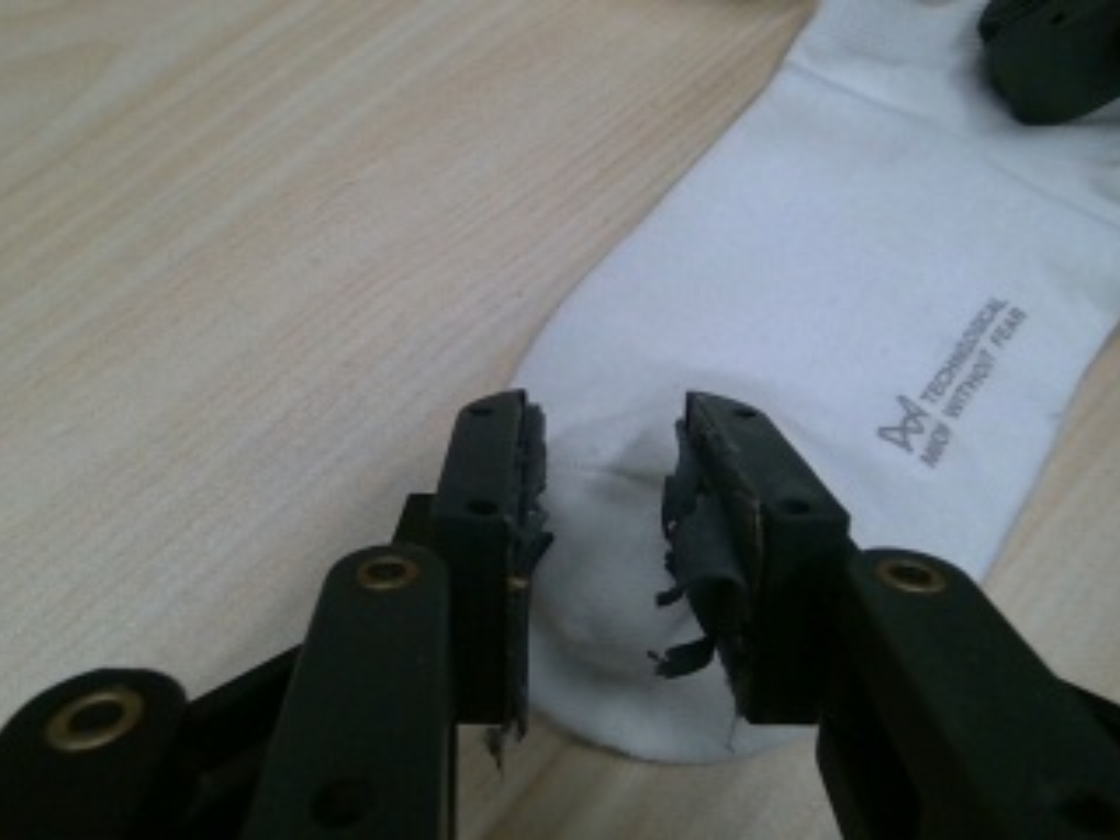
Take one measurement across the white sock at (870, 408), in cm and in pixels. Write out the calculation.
Physical size ≈ 8.4 cm
Edges: (632, 238), (1016, 512)
Apparent size = √((1016 - 632)² + (512 - 238)²) = 472 px
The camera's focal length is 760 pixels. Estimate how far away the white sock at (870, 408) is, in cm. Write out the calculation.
Depth = focal length · physical size / apparent size = 760 · 8.4 / 472 = 13.5 cm
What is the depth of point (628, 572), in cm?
9.9
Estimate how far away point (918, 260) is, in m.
0.150
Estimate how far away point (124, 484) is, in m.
0.118
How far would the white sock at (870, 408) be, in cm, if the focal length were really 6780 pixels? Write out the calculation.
Depth = focal length · physical size / apparent size = 6780 · 8.4 / 472 = 120.7 cm
